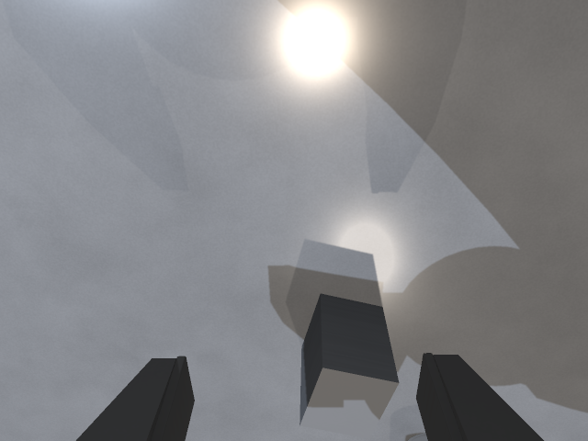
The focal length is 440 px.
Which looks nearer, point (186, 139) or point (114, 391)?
point (186, 139)

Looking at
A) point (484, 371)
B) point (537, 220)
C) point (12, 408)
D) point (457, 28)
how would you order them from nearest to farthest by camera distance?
point (457, 28)
point (537, 220)
point (484, 371)
point (12, 408)

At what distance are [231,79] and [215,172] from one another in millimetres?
32

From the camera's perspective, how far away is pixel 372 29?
0.411 feet

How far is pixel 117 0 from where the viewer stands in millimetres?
124

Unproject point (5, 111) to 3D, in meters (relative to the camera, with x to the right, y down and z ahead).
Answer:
(-0.093, -0.035, 0.141)

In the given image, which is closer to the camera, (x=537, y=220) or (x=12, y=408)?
(x=537, y=220)

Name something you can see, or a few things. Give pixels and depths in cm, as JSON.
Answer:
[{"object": "block", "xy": [346, 367], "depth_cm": 14.2}]

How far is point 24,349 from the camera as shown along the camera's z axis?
0.635 ft

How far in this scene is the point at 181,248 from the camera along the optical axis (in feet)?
0.539

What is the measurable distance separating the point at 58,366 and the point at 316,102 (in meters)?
0.165

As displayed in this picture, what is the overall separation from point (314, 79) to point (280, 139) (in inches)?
0.85

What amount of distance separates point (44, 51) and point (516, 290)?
0.598ft

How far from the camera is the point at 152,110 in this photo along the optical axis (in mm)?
139

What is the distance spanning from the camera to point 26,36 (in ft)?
0.424

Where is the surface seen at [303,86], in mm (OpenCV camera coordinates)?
(3, -41, 134)

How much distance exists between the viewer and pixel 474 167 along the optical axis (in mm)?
145

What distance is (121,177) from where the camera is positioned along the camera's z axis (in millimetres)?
151
